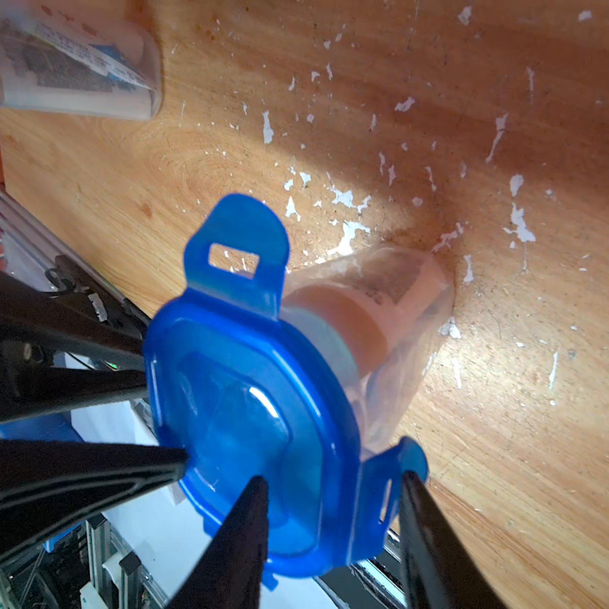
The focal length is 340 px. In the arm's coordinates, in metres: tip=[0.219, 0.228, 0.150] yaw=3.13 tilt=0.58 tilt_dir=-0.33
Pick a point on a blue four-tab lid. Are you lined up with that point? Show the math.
Blue four-tab lid: pixel (245, 390)
Spot straight below the gripper: (336, 491)
Offset right in the image ≈ -0.027 m
Offset up in the image ≈ 0.024 m
Image right, in the arm's axes = (cos(yaw), sin(yaw)) = (cos(3.13), sin(3.13)) = (-1.000, 0.012)
Image up, in the arm's axes = (-sin(yaw), cos(yaw)) = (-0.012, -1.000)
Move = offset right × image right + offset up × image up = -0.027 × (-1.000, 0.012) + 0.024 × (-0.012, -1.000) = (0.027, -0.024) m
Target = tip + move = (0.219, 0.228) + (0.027, -0.024) = (0.246, 0.204) m
Distance to move = √(0.027² + (-0.024)²) = 0.036 m
Lined up (within 0.02 m)? 0.036 ≥ 0.02, so no
